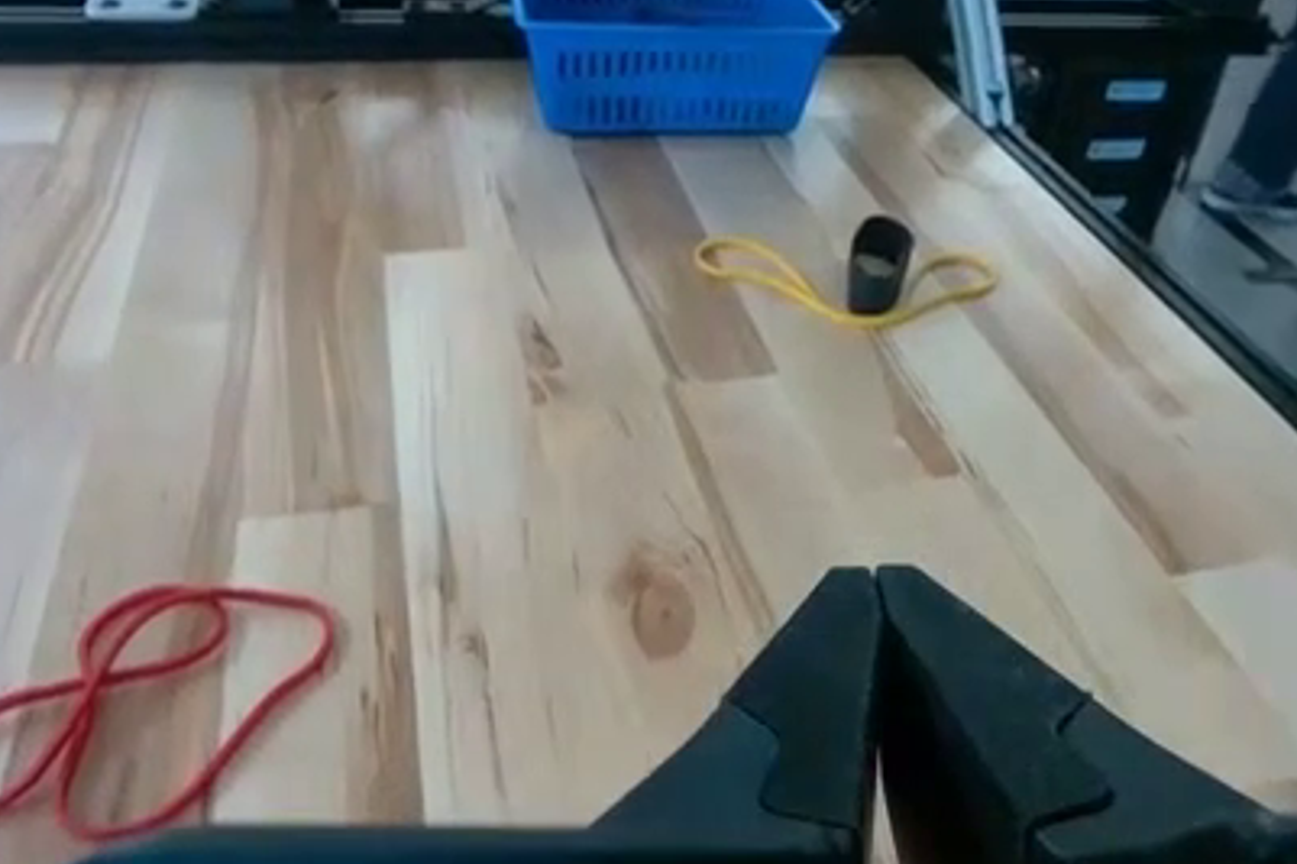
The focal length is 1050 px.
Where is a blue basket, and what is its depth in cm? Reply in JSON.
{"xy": [667, 53], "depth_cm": 48.5}
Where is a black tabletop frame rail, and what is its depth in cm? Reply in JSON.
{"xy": [1114, 56], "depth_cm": 67.8}
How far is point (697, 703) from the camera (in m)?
0.266
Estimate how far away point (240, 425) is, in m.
0.326
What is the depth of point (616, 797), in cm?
24.4
